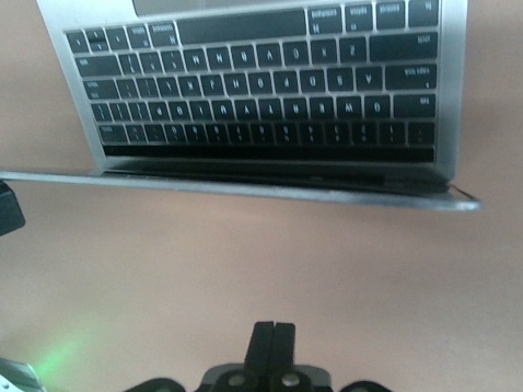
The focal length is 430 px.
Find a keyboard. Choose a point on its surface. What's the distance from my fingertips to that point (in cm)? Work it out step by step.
Where the fingertips would meet: pixel (276, 348), depth ≈ 16.4 cm
Keyboard: pixel (329, 82), depth ≈ 28.1 cm
Ahead = object depth − fingertip depth = 28.1 − 16.4 = 11.7 cm
Right of the fingertips ≈ 2.7 cm
Down from the fingertips ≈ -13.4 cm
Straight-line distance = √(ahead² + right² + down²) = √(11.7² + 2.7² + (-13.4)²) = 18.0 cm
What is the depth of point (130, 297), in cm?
46.4
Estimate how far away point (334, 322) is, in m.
0.392
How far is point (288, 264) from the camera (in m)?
0.374
